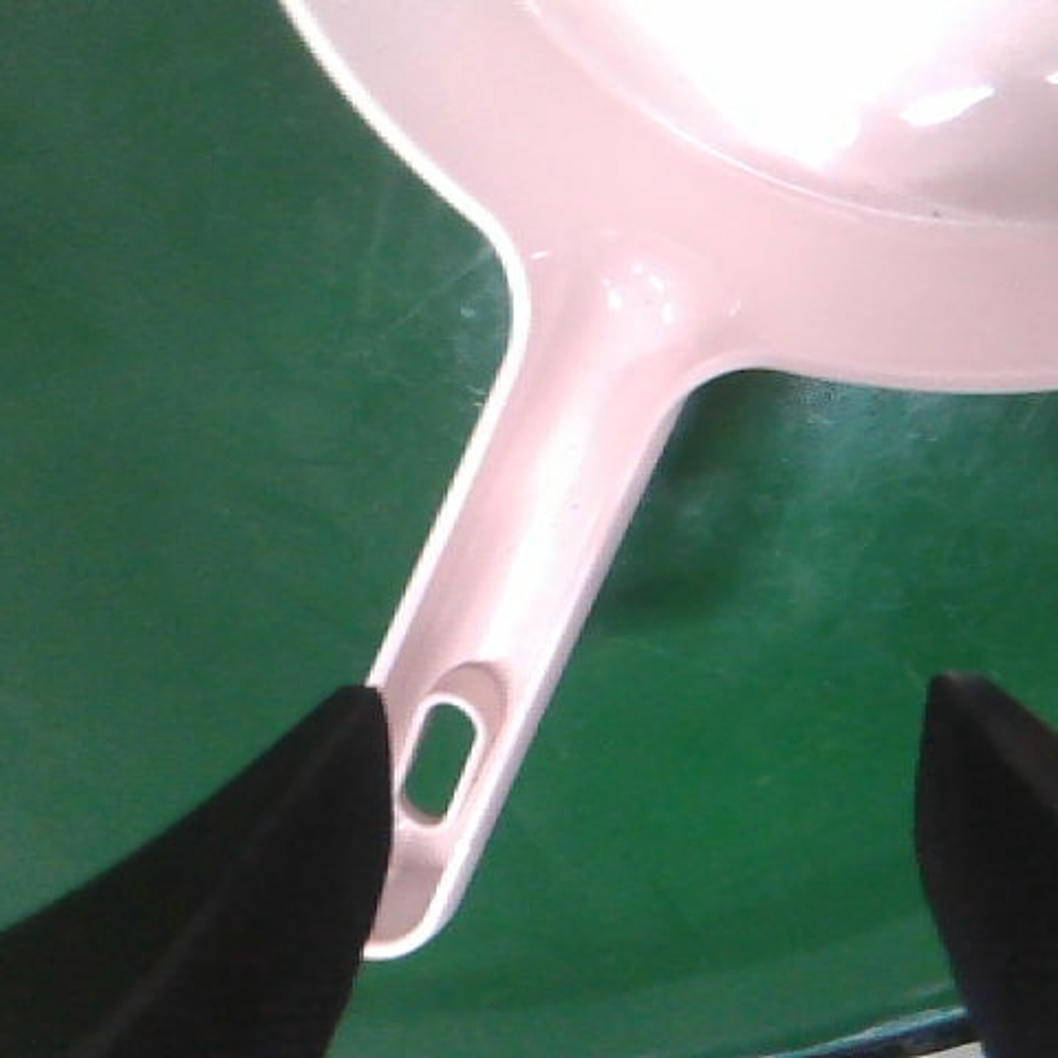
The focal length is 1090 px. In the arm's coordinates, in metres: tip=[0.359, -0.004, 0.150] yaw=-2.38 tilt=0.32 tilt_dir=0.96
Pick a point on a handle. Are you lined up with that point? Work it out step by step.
Handle: pixel (627, 329)
Spot straight below the gripper: (839, 377)
Gap right in the picture ≈ -0.024 m
Gap up in the picture ≈ 0.028 m
Picture right, in the arm's axes = (cos(yaw), sin(yaw)) = (cos(-2.38), sin(-2.38)) = (-0.724, -0.690)
Picture up, in the arm's axes = (-sin(yaw), cos(yaw)) = (0.690, -0.724)
Move = gap right * picture right + gap up * picture up = -0.024 * (-0.724, -0.690) + 0.028 * (0.690, -0.724) = (0.037, -0.004) m
Target = tip + move = (0.359, -0.004) + (0.037, -0.004) = (0.396, -0.008) m
Distance to move = sqrt(0.037^2 + (-0.004)^2) = 0.037 m
Lined up (within 0.02 m)? 0.037 >= 0.02, so no
